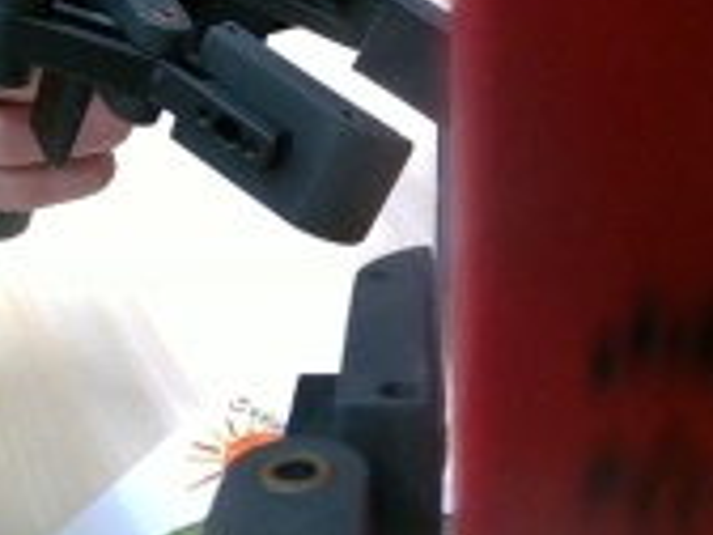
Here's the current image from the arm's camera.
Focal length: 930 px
The photo places the spot at (137, 324) at a depth of 37.6 cm.
The spot at (82, 112) sits 20.6 cm from the camera.
The spot at (125, 299) has a depth from the camera of 38.9 cm.
